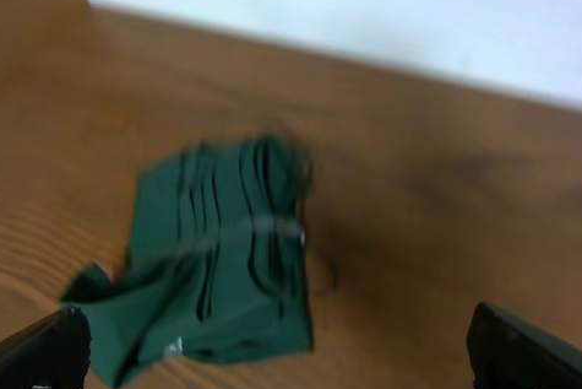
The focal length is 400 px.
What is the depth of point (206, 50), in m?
0.475
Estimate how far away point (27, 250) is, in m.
0.365
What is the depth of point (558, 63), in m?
0.325
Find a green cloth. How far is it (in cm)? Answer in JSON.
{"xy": [206, 302], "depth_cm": 26.9}
